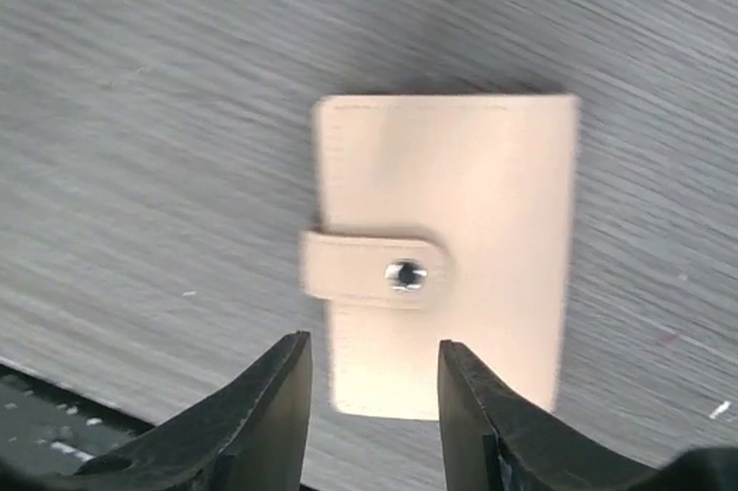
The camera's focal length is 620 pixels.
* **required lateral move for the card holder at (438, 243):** right
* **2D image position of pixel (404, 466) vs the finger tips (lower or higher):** lower
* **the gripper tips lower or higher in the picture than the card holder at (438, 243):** lower
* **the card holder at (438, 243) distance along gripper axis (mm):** 47
